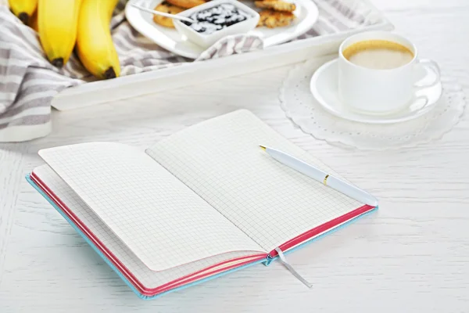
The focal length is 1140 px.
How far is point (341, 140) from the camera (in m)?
1.199
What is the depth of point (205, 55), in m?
1.299
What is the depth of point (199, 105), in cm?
127.1
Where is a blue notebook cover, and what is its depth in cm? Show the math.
Position in the image: (191, 283)
Opposite edges: (26, 177), (373, 211)
Size in pixels = sqrt((373 - 26)^2 + (211 - 177)^2) = 349 px
True size: about 31.5 cm
Distance from the camera = focal length * true size / size in pixels = 1140 * 31.5 / 349 = 102.9 cm
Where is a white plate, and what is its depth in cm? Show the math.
Position in the image: (338, 109)
Opposite edges: (311, 90), (433, 106)
Size in pixels = sqrt((433 - 311)^2 + (106 - 90)^2) = 123 px
True size: about 13.6 cm
Distance from the camera = focal length * true size / size in pixels = 1140 * 13.6 / 123 = 126.0 cm
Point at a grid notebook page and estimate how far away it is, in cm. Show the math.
Position in the image: (145, 205)
Opposite edges: (47, 149), (258, 250)
Size in pixels = sqrt((258 - 47)^2 + (250 - 149)^2) = 234 px
True size: about 21.3 cm
Distance from the camera = focal length * true size / size in pixels = 1140 * 21.3 / 234 = 103.8 cm
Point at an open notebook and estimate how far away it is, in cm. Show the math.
Position in the image: (191, 201)
Opposite edges: (26, 178), (374, 208)
Size in pixels = sqrt((374 - 26)^2 + (208 - 178)^2) = 349 px
True size: about 32.4 cm
Distance from the camera = focal length * true size / size in pixels = 1140 * 32.4 / 349 = 105.8 cm
